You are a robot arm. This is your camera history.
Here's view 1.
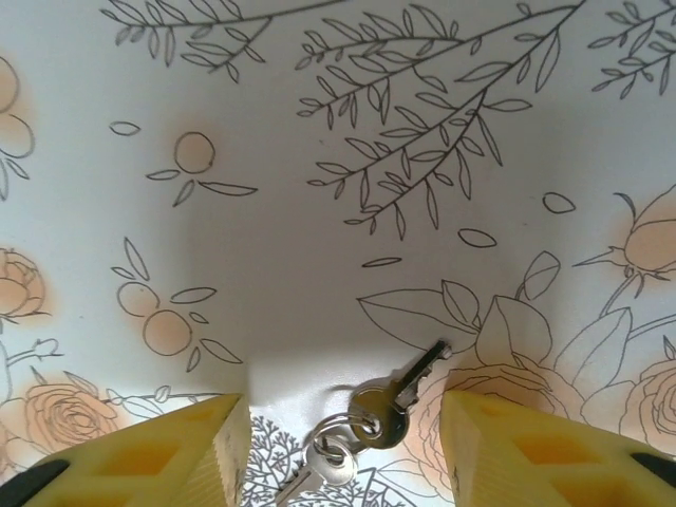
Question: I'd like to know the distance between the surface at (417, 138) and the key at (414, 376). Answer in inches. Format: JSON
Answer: {"answer_in": 2.0}

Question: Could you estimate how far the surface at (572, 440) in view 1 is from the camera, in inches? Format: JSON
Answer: {"answer_in": 2.7}

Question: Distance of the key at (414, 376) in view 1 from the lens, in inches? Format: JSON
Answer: {"answer_in": 3.6}

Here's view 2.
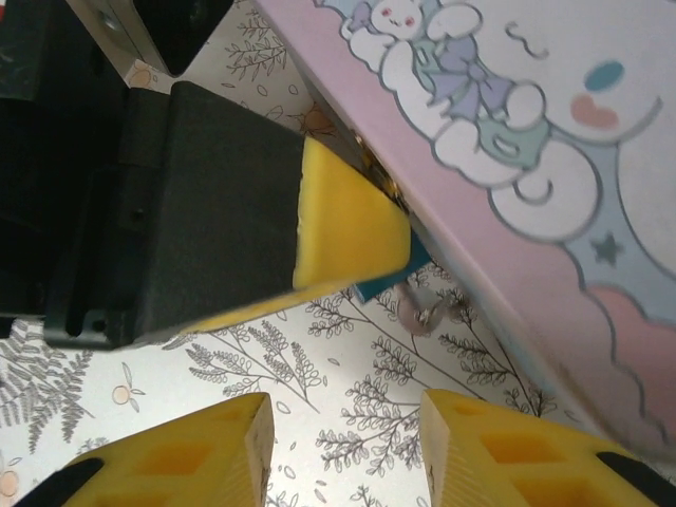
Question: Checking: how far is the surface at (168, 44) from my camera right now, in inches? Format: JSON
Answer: {"answer_in": 5.0}

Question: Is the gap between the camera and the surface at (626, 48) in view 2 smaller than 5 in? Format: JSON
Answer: {"answer": true}

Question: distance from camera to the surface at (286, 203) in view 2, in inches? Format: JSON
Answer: {"answer_in": 3.6}

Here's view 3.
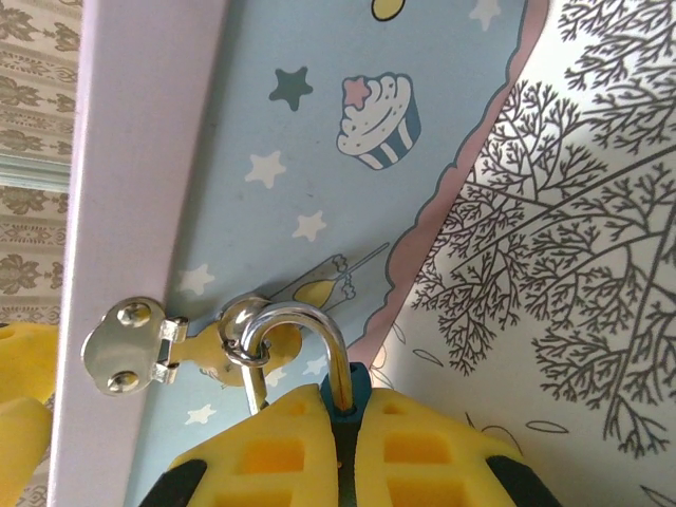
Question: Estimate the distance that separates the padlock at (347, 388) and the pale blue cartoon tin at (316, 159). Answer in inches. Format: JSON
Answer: {"answer_in": 1.8}

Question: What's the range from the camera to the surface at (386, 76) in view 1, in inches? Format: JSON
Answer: {"answer_in": 2.8}

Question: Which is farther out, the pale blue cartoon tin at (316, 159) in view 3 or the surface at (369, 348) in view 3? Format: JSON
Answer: {"answer": "surface at (369, 348) in view 3"}

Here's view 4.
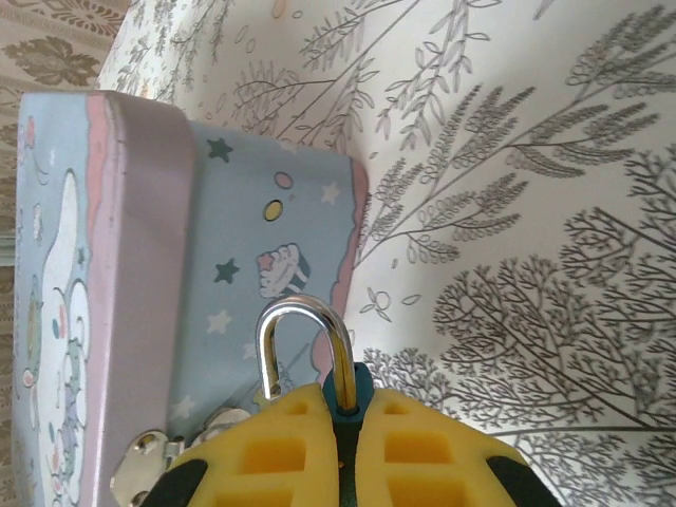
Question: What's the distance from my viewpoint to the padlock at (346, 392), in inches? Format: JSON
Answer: {"answer_in": 3.3}

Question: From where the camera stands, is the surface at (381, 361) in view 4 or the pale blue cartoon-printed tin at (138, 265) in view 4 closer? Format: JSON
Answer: {"answer": "pale blue cartoon-printed tin at (138, 265) in view 4"}

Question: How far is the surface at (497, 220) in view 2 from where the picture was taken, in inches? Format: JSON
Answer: {"answer_in": 3.3}

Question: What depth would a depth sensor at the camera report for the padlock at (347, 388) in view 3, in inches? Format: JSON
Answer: {"answer_in": 3.3}

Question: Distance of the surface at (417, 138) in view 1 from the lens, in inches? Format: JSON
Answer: {"answer_in": 2.9}

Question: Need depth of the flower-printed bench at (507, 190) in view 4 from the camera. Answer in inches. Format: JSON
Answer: {"answer_in": 4.0}

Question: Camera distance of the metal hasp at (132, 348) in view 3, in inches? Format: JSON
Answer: {"answer_in": 3.1}

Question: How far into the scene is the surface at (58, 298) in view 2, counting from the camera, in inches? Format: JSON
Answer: {"answer_in": 3.4}

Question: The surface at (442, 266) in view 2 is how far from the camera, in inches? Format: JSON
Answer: {"answer_in": 6.1}

